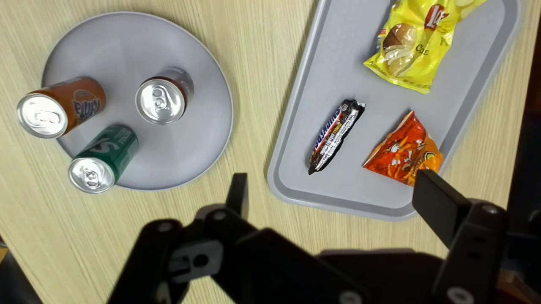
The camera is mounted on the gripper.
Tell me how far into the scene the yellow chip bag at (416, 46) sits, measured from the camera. around 42.8 cm
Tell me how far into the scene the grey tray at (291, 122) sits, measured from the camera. around 48.5 cm
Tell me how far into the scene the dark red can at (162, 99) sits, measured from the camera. around 35.3 cm
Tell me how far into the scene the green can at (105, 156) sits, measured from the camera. around 38.1 cm
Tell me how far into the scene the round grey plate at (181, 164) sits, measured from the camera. around 49.8 cm
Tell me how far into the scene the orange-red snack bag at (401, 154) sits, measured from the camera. around 49.1 cm
